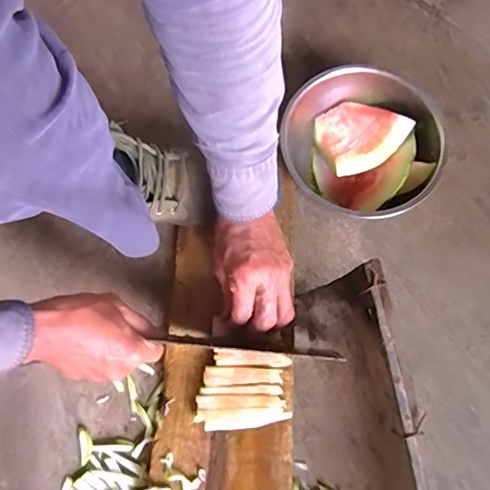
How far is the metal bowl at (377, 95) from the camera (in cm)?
59.6
